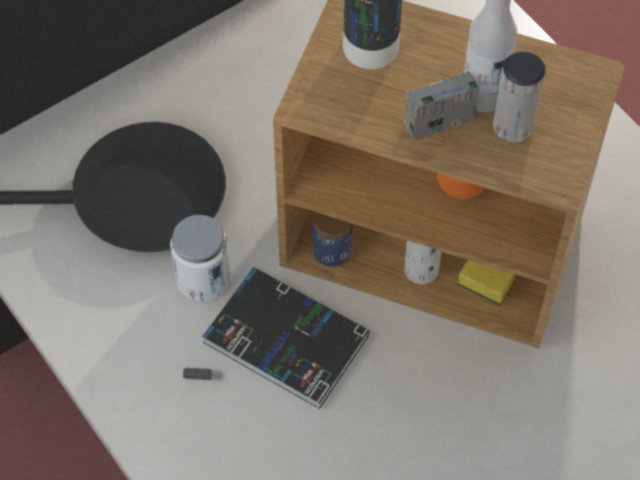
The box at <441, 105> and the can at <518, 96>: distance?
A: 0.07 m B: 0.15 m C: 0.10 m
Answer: C
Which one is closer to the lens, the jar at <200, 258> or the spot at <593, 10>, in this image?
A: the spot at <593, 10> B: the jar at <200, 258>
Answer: B
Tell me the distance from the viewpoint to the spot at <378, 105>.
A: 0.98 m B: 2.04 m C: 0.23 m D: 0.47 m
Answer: B
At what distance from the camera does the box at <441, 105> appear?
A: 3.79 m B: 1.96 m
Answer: B
